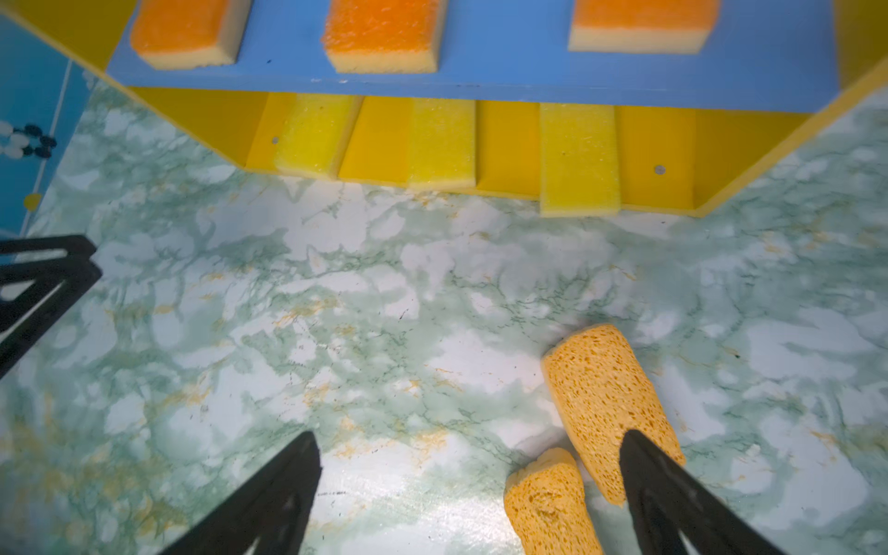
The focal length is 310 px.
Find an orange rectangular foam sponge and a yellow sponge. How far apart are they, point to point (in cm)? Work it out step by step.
Orange rectangular foam sponge: pixel (615, 26), depth ≈ 17.1 cm
Yellow sponge: pixel (578, 128), depth ≈ 30.1 cm
Gap across the image ≈ 3.0 cm
Depth gap = 30.1 - 17.1 = 13.0 cm
Total distance = √(gap across the image² + depth gap²) = √(3.0² + 13.0²) = 13.3 cm
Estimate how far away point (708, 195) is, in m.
0.273
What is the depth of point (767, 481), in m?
0.245
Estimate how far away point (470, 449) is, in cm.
28.0
